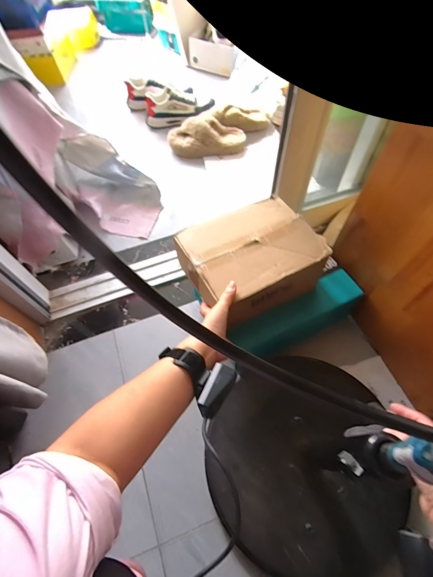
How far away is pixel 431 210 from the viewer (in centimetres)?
44.3

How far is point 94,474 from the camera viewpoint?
26.7cm

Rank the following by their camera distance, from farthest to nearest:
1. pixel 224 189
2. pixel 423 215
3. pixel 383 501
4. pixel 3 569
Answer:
pixel 224 189
pixel 383 501
pixel 423 215
pixel 3 569

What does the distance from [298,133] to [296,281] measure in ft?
0.94

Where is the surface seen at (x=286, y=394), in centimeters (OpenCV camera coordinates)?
(14.2, 21.5, 59.7)

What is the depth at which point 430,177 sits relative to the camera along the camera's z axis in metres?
0.43

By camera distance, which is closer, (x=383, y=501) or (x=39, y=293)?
(x=383, y=501)

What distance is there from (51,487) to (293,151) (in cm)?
64.1

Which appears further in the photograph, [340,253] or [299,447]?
[340,253]

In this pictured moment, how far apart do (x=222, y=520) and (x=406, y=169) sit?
2.196 feet

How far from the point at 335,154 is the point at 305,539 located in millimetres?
966

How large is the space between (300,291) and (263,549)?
0.46m

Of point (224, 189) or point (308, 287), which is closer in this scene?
point (308, 287)

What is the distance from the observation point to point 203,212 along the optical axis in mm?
1004

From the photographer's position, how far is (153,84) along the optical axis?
3.989 ft

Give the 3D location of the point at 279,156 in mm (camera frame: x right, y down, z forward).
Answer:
(134, -278, 624)

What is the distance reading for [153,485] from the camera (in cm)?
57.7

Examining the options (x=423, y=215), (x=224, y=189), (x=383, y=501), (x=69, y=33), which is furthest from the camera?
(x=69, y=33)

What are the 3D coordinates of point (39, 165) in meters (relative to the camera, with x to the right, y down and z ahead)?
(-0.452, -0.313, 0.753)

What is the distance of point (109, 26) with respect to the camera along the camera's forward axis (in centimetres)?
170.8

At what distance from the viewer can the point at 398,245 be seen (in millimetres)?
526

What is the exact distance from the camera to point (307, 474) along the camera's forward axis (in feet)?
1.79

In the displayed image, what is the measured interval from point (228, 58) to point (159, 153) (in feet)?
2.14
